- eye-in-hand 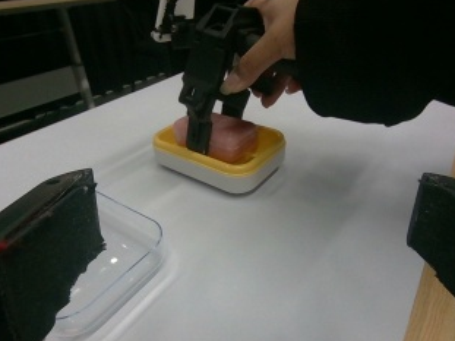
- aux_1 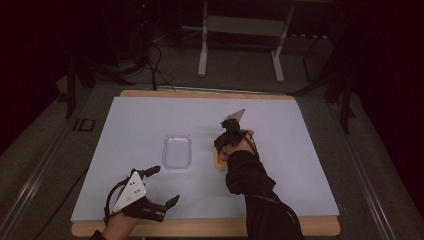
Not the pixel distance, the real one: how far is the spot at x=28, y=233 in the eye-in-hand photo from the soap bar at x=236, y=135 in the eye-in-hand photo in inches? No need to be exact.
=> 10
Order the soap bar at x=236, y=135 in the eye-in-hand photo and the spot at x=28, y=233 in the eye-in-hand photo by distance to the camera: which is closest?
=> spot at x=28, y=233 in the eye-in-hand photo
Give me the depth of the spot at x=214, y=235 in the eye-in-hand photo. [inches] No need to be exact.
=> 11
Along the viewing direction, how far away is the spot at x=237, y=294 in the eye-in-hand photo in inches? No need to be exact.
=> 9
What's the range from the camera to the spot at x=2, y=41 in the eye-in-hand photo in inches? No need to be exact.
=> 65
